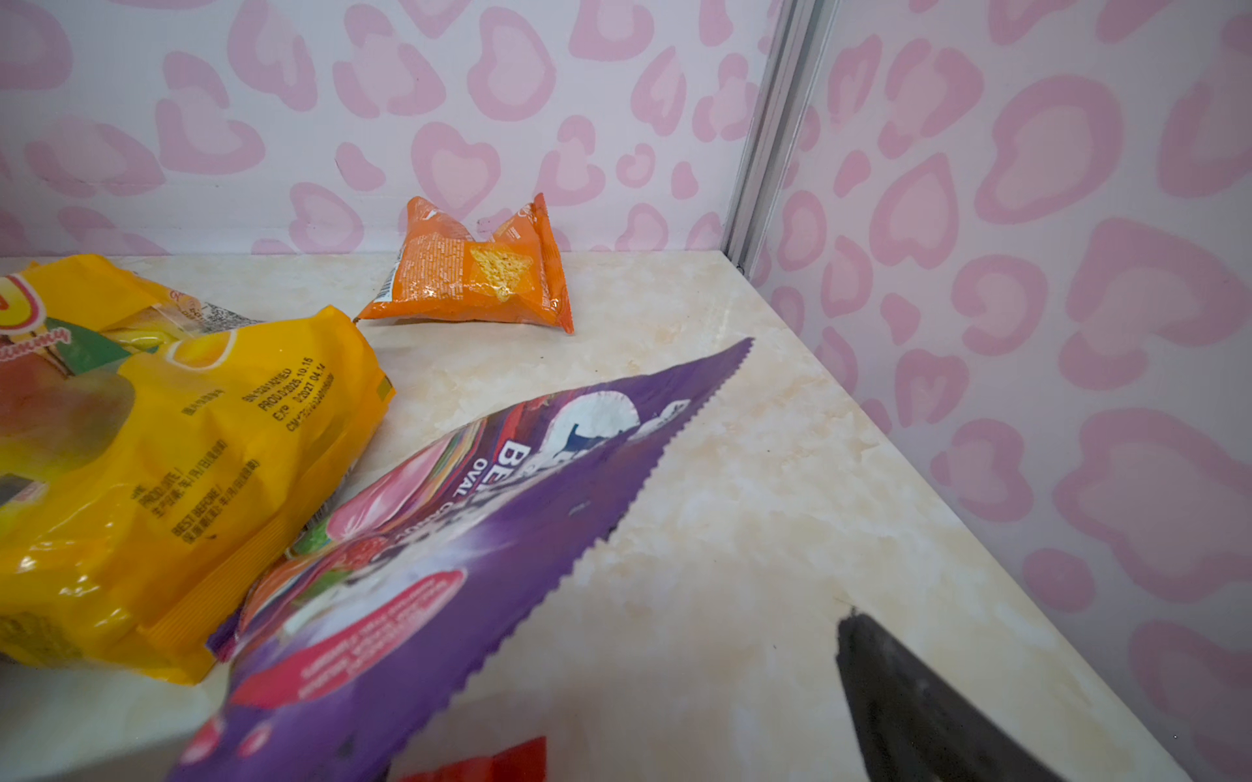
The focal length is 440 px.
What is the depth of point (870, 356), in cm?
37.1
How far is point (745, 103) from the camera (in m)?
0.421
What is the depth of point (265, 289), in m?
0.321
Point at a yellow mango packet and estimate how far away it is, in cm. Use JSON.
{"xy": [189, 421], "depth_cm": 14.4}
